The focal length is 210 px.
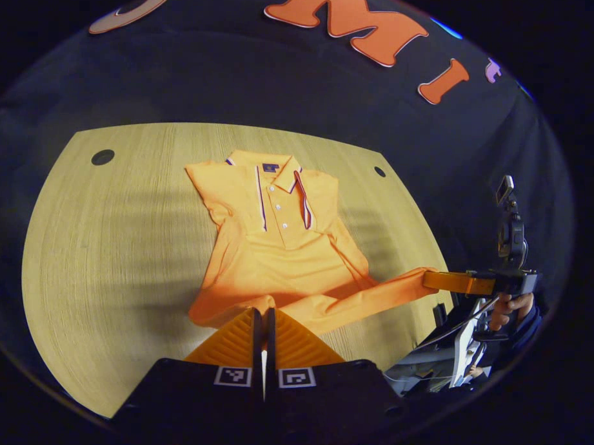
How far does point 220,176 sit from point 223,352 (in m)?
0.38

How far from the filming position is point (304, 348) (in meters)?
0.09

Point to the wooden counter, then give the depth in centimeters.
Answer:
[110,248], 22.7 centimeters

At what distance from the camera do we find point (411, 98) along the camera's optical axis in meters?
0.45

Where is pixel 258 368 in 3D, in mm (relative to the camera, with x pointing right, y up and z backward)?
(-14, -75, -71)

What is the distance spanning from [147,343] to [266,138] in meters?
0.59

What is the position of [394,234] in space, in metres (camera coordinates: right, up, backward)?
(0.279, -0.035, -0.541)

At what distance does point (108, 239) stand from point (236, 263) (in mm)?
229

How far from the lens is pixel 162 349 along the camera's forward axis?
7.39 inches

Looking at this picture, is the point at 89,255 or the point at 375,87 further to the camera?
the point at 375,87

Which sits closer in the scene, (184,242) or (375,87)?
(184,242)

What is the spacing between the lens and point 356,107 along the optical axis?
49.7 cm

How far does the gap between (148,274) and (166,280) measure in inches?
1.24

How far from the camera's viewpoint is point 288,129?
574 mm

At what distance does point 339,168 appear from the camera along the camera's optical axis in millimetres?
601

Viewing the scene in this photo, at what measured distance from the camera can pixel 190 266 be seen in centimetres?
28.0

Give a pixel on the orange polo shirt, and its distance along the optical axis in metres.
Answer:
[281, 248], 0.367 metres

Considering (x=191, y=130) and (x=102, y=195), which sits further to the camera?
(x=191, y=130)

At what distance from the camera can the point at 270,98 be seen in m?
0.42
